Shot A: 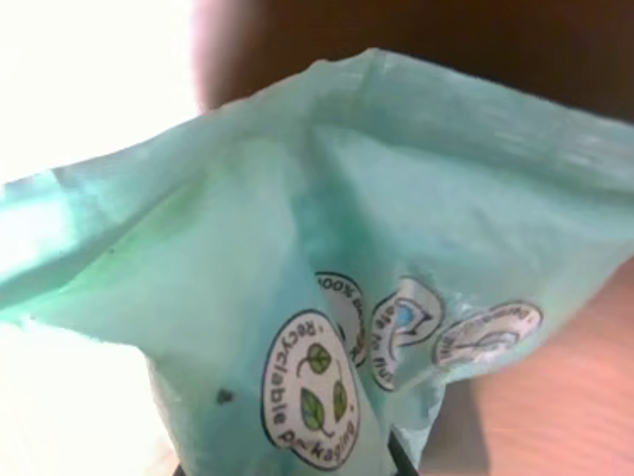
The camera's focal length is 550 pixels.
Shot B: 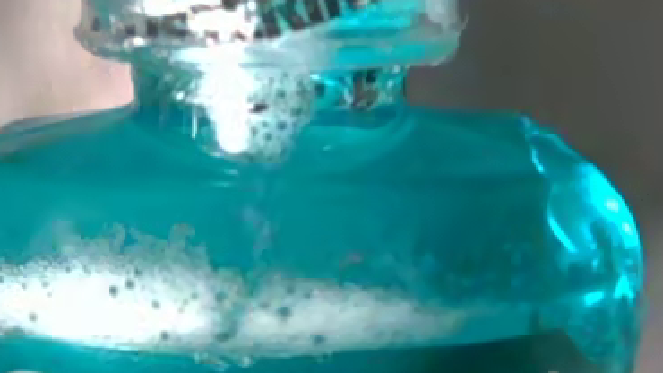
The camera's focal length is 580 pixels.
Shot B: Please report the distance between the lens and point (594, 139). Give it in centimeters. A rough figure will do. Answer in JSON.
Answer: {"result_cm": 15}
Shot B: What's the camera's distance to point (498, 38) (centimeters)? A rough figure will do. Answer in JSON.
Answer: {"result_cm": 14}
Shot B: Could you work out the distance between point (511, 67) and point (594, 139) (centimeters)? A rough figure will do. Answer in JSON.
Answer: {"result_cm": 3}
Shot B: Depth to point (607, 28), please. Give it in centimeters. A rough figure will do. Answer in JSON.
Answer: {"result_cm": 14}
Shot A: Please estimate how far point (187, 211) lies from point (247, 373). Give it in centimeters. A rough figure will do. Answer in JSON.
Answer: {"result_cm": 2}
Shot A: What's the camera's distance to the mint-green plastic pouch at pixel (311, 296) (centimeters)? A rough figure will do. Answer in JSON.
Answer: {"result_cm": 7}
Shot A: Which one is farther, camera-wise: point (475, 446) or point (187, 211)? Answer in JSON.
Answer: {"result": "point (475, 446)"}
